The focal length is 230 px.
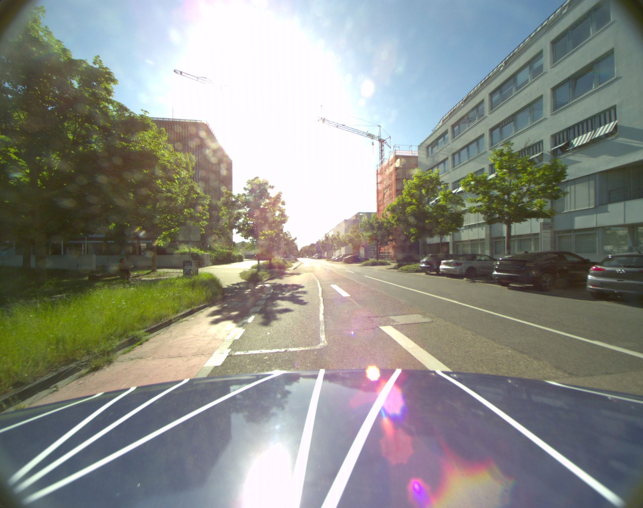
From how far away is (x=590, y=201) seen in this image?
14.8 m

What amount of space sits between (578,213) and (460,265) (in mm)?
10609

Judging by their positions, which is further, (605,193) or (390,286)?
(605,193)

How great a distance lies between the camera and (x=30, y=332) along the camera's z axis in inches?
155

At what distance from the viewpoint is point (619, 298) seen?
6.26m

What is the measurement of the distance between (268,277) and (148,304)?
920 centimetres

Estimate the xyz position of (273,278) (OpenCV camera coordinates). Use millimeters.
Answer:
(-3341, 1490, 15395)

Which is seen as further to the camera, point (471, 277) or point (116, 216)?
point (471, 277)

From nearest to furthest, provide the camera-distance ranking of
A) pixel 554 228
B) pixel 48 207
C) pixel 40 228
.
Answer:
pixel 48 207 < pixel 40 228 < pixel 554 228

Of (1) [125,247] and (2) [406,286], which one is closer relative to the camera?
(2) [406,286]

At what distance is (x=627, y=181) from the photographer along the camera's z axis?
45.2ft

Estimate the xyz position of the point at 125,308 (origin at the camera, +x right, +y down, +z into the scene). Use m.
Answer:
(-4.46, 1.18, 5.11)

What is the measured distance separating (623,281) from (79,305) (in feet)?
47.0

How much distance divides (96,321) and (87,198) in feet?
26.4

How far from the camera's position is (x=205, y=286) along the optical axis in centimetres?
908

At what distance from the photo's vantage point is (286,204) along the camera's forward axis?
59.4ft

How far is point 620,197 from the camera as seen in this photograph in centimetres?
1389

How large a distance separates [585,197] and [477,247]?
401 inches

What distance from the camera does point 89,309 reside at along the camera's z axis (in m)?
4.64

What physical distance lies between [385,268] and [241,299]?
17172 mm

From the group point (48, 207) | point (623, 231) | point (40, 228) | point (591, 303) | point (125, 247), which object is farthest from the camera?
point (125, 247)

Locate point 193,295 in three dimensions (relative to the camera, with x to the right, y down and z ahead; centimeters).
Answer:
(-423, 126, 739)

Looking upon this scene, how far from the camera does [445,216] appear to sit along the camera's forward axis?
1760cm
